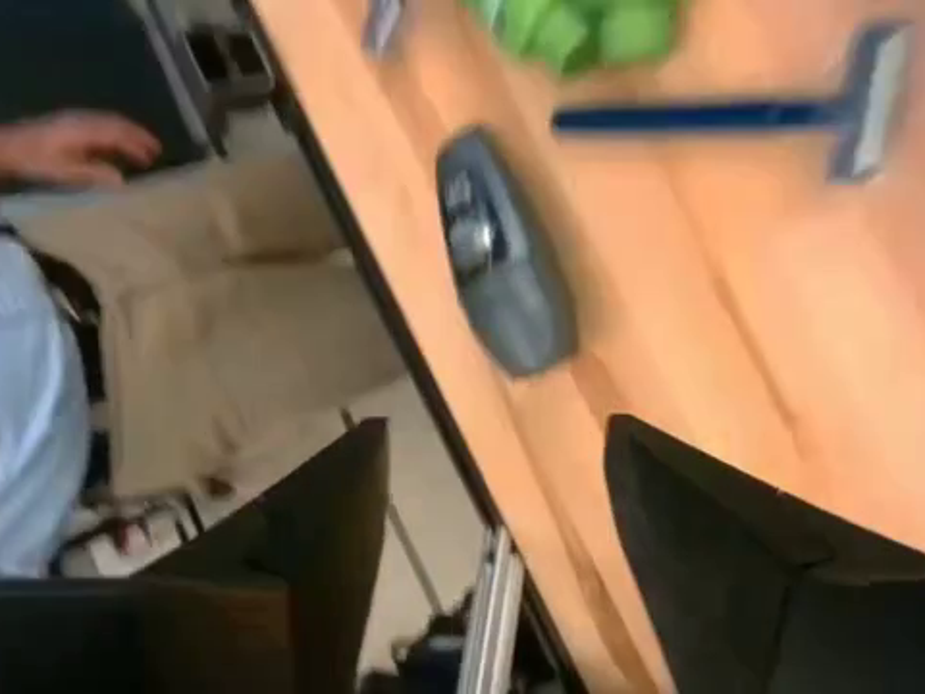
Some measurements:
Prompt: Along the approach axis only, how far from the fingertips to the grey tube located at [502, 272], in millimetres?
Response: Around 152mm.

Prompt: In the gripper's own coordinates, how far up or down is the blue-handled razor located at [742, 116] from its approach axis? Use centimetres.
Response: Up 5.4cm.

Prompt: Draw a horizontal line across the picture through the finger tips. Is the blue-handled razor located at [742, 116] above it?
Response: Yes.

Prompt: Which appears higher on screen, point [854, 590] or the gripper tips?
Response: The gripper tips.

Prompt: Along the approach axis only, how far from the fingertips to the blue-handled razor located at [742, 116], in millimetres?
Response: Around 111mm.

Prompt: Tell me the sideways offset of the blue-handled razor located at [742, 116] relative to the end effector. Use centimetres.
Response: Right 8.0cm.

